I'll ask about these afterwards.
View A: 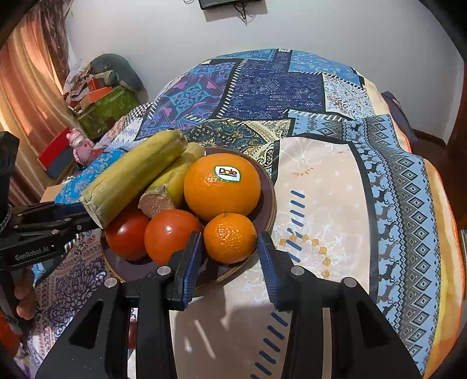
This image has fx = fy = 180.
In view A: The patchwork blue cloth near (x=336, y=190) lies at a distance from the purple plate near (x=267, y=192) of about 6 centimetres.
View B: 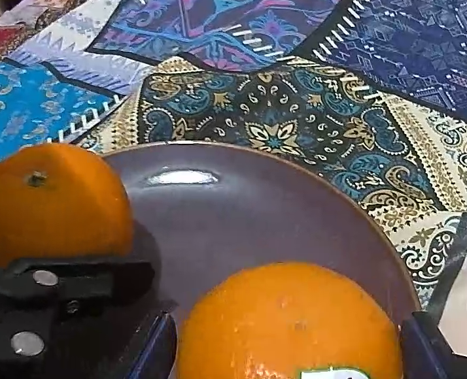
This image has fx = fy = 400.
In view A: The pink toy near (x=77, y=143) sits 68 centimetres from the camera.
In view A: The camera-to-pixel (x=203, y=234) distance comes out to 13 centimetres.
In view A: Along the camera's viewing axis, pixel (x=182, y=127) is 32 centimetres out.
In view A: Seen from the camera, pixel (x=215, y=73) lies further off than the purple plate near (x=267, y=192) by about 24 centimetres.
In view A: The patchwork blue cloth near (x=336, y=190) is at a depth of 14 centimetres.
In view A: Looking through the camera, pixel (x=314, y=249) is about 12 centimetres away.
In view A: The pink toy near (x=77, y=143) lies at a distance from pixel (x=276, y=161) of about 100 centimetres.
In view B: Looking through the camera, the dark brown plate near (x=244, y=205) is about 19 centimetres away.
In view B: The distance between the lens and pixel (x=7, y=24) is 78 centimetres.
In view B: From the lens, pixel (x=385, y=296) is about 14 centimetres away.
